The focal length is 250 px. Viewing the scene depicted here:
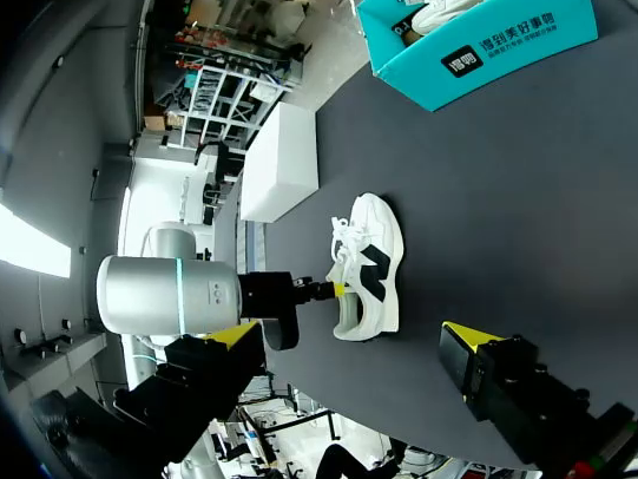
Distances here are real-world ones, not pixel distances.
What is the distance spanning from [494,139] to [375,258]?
298 millimetres

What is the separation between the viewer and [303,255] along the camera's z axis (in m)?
0.791

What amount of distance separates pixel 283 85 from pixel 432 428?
3826 millimetres

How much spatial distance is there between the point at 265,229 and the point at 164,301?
886 millimetres

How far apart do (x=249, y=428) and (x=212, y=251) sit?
3.015 meters

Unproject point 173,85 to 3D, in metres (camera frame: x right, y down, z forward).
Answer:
(-2.096, -2.069, 2.504)

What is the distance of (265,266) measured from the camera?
1100 mm

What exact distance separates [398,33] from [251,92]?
131.81 inches

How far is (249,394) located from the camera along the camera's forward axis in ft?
6.143

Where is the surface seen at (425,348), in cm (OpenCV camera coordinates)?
(18.9, 20.3, 39.3)

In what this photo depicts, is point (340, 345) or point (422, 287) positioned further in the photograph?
point (340, 345)

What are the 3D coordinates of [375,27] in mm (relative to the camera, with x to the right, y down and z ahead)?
(102, -457, 379)

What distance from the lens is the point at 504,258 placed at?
11.25 inches

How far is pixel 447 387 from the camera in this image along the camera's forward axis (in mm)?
340

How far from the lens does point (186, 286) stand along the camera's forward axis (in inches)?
10.14

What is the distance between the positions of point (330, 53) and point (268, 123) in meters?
2.410

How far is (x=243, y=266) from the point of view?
147.8 cm

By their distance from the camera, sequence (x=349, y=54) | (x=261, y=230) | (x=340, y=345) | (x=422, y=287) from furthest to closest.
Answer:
(x=349, y=54) > (x=261, y=230) > (x=340, y=345) > (x=422, y=287)

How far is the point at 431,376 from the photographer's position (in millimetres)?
373

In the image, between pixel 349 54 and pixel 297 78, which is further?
pixel 297 78

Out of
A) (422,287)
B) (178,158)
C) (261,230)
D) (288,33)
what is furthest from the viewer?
(178,158)

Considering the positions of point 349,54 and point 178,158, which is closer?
point 349,54

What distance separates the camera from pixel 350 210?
0.601m
